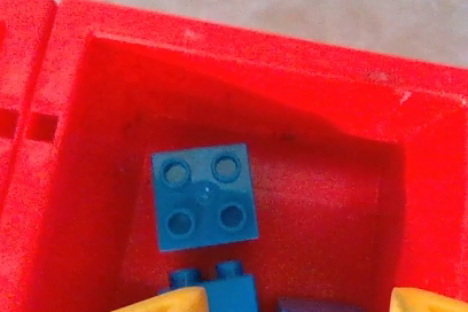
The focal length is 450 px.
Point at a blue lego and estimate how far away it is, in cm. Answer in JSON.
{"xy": [203, 193], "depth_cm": 14.5}
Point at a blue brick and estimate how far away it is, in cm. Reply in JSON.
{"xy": [232, 290], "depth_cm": 14.8}
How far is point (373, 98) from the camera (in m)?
0.13
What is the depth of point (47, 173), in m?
0.10
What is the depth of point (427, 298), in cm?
8.4
